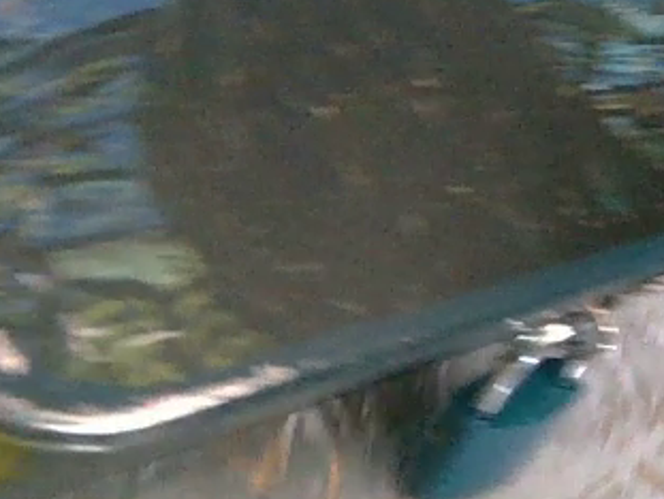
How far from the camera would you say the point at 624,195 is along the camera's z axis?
0.293ft

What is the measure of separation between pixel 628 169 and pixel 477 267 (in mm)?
25

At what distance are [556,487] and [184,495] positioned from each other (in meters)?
0.074

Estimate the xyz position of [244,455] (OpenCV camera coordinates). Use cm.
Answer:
(-1.4, 3.3, 13.5)

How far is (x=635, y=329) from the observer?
188mm

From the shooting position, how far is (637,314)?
7.48 inches

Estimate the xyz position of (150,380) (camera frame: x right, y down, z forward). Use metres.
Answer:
(-0.014, 0.010, 0.067)

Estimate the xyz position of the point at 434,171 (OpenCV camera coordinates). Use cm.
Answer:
(1.0, -0.8, 8.1)

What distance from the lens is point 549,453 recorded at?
16.1 cm

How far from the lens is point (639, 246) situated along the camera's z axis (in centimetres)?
8.8

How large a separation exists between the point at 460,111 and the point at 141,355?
0.040 meters

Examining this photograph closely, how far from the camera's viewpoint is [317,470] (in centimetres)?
14.0

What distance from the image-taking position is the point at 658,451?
177 mm

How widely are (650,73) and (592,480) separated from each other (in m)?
0.097

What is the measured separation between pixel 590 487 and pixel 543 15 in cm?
10.6

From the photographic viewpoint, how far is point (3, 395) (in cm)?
6.3

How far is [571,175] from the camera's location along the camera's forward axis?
0.087 metres
